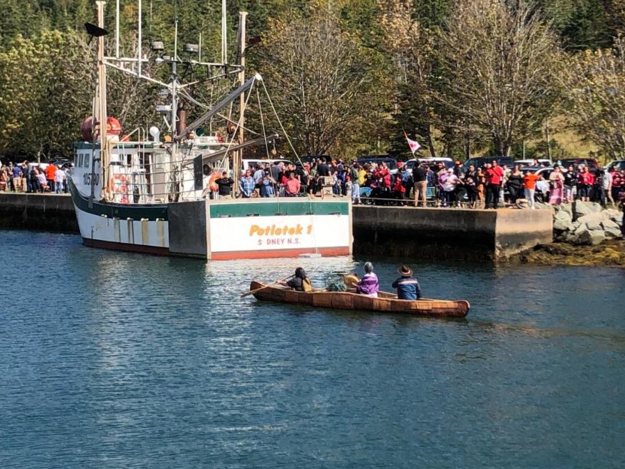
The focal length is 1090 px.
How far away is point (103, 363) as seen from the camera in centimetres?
2648

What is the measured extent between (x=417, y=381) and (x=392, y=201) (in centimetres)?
2202

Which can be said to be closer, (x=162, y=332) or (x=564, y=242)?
(x=162, y=332)

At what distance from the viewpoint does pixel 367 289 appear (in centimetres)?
3119

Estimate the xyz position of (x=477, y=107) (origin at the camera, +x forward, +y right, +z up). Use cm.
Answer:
(7101, 1078, 828)

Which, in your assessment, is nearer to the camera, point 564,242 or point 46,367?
point 46,367

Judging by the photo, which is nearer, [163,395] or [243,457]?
[243,457]

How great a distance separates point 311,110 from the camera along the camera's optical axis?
76395 millimetres

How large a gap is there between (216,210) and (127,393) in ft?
55.4

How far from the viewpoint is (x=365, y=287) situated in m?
31.2

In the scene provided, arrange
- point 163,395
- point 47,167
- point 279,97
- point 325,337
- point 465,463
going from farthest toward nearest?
point 279,97 → point 47,167 → point 325,337 → point 163,395 → point 465,463

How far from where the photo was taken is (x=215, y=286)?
3637 centimetres

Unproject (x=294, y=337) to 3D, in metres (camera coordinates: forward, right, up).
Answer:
(29.01, -0.47, -2.75)

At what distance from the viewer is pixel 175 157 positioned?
4449 cm

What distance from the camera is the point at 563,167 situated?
55572 mm

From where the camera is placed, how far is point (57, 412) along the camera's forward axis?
22621 mm

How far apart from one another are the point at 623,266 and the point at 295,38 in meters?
42.9

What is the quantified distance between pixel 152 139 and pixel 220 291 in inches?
1006

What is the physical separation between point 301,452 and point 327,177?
2439 cm

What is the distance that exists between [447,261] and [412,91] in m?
38.2

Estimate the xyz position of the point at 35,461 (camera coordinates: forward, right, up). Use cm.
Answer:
(1983, -504, -414)

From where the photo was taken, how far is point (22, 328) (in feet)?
101

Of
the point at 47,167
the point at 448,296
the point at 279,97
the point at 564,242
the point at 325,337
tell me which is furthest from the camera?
the point at 279,97
